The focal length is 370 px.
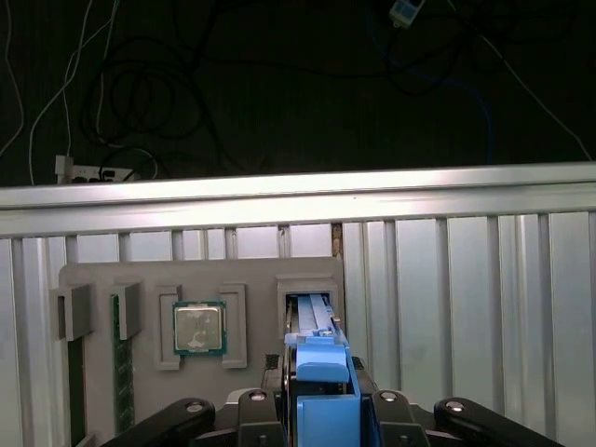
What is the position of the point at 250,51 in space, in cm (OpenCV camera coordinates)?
(-14.3, -52.6, 109.0)

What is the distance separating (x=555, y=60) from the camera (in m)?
1.118

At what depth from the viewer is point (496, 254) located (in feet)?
0.918

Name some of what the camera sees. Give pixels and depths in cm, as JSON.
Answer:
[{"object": "processor", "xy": [197, 328], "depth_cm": 25.5}, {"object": "disk", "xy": [321, 358], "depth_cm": 12.5}]

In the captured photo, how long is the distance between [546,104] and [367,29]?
1.958 ft

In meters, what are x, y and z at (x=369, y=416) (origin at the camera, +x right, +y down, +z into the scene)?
(0.021, 0.055, 0.106)

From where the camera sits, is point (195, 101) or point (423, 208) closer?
point (423, 208)

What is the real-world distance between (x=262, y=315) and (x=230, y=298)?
0.027m

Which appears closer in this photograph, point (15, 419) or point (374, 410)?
point (374, 410)

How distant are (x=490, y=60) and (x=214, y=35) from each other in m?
0.837

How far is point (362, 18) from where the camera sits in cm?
109.5

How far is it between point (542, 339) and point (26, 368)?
0.392 meters

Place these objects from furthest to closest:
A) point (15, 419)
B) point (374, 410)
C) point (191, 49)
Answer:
point (191, 49)
point (15, 419)
point (374, 410)

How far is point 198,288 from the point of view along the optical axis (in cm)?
26.4

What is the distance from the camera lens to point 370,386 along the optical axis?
118mm

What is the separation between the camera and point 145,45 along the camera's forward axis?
1.091 m

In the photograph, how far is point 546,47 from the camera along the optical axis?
43.93 inches

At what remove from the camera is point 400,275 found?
278mm
